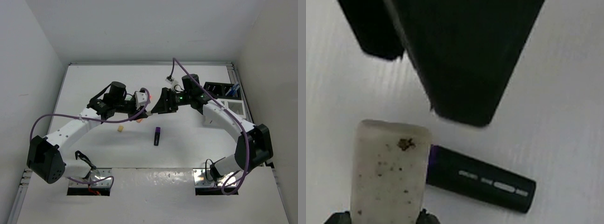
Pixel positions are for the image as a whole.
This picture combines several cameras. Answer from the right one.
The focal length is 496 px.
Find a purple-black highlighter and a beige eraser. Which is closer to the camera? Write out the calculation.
Purple-black highlighter: at (482, 180), depth ≈ 33.2 cm
Beige eraser: at (388, 209), depth ≈ 13.7 cm
Compare the depths: 13.7 < 33.2
Closer to the camera: beige eraser
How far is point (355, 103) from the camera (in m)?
0.356
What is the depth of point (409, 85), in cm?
35.8
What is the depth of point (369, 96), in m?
0.357
